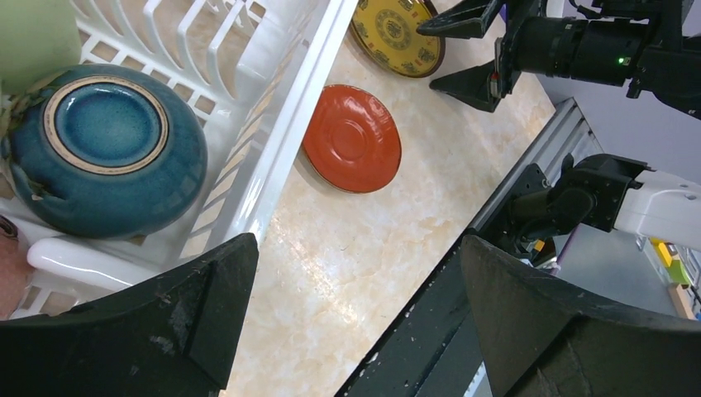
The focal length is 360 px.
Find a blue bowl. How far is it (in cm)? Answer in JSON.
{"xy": [103, 146], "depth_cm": 20.3}
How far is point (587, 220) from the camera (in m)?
0.389
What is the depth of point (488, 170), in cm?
50.0
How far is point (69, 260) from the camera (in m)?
0.164
